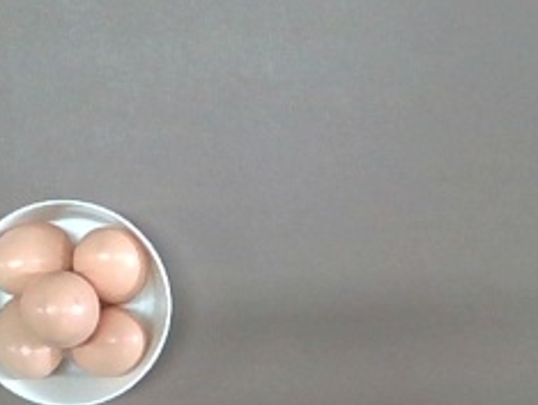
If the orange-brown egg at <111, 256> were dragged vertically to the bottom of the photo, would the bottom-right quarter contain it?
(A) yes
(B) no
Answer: B
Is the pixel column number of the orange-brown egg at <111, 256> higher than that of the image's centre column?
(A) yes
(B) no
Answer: B
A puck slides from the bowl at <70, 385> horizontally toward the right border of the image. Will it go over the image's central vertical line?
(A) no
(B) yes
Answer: B
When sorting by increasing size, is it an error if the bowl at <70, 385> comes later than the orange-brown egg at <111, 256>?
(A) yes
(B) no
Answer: B
